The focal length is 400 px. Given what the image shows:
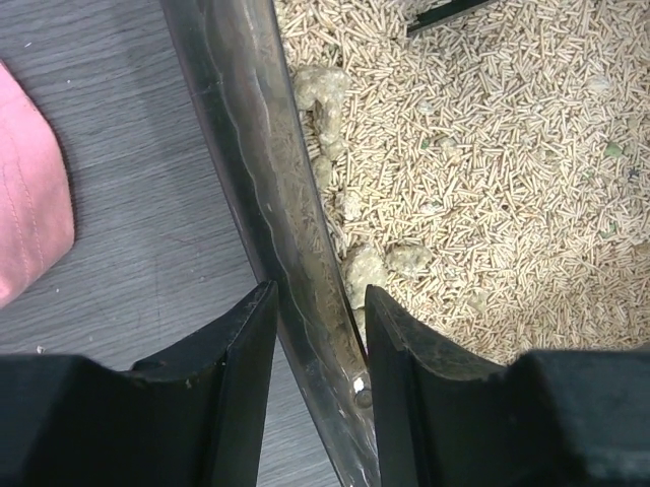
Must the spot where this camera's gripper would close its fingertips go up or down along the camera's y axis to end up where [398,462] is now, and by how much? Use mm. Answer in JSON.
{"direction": "down", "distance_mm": 29}

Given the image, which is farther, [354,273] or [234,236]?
[234,236]

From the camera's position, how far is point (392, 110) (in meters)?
0.19

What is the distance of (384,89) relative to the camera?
189 mm

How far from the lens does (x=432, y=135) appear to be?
0.20 meters

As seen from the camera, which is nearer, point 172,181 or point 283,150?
point 283,150

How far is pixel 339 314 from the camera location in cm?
14.4

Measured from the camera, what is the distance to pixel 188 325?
0.21 meters

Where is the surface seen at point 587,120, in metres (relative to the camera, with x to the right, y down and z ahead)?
(0.138, -0.066, 0.207)

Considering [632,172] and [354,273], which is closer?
[354,273]

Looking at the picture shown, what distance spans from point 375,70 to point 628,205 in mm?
165

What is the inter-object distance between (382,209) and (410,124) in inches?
1.74

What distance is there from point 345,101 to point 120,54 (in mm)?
109

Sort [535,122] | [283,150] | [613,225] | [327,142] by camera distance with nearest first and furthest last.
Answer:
[283,150] → [327,142] → [535,122] → [613,225]

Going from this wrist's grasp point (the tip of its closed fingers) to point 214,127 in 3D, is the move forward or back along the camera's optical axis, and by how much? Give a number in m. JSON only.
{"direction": "back", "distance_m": 0.024}

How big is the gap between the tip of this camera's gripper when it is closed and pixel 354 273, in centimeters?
4.1

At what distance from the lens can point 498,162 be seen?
0.20 m

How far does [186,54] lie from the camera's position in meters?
0.12

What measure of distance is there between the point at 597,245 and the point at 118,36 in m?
0.28

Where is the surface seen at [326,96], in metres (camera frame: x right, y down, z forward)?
(0.001, -0.066, 0.176)

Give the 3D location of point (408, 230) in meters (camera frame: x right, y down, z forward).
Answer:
(0.041, -0.007, 0.196)

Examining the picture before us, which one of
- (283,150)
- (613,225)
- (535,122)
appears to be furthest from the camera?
(613,225)

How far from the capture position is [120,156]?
194mm

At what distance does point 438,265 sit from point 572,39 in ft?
0.43

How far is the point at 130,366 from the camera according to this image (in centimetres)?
21.4

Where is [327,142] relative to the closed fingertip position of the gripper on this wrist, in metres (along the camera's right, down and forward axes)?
(0.003, -0.064, 0.031)

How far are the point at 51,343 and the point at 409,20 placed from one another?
9.55 inches
